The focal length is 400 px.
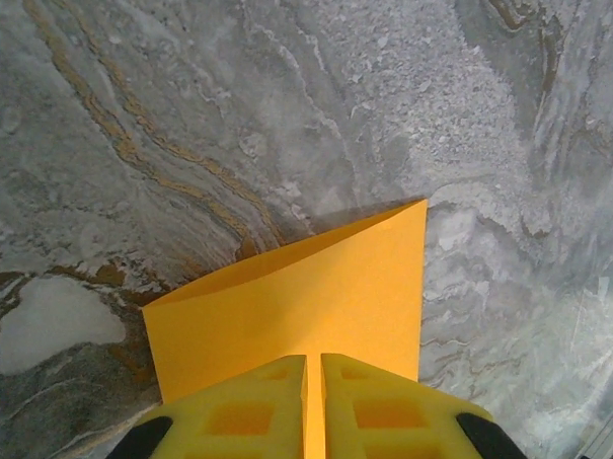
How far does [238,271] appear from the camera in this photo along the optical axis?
0.316 ft

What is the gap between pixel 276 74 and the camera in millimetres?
90

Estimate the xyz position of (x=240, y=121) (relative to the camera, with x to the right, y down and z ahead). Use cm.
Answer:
(-1.5, -2.4, 8.8)

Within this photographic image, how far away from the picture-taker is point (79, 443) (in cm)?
8.3

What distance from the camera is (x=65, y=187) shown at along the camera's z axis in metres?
0.070

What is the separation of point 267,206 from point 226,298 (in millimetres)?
24

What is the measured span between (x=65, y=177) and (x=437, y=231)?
11.9 cm

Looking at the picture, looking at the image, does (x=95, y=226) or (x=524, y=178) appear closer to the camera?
(x=95, y=226)

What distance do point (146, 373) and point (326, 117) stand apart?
7.5cm

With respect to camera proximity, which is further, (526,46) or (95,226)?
(526,46)

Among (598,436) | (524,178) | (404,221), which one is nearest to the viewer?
(404,221)

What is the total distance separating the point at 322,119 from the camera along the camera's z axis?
0.334 ft

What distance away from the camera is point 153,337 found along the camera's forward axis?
86 mm

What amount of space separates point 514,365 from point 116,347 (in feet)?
0.733

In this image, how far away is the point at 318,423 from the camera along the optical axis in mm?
131

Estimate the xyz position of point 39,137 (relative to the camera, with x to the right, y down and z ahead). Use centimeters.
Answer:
(-4.5, -1.6, 6.6)

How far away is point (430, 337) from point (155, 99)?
13.6 centimetres

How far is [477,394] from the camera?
20.7 cm

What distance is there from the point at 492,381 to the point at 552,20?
0.177 m

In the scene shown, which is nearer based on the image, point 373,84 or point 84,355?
point 84,355

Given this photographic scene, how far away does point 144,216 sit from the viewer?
0.080m

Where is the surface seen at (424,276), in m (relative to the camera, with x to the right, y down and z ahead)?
(0.044, 0.017, 0.148)

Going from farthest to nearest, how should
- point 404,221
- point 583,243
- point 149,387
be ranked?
1. point 583,243
2. point 404,221
3. point 149,387
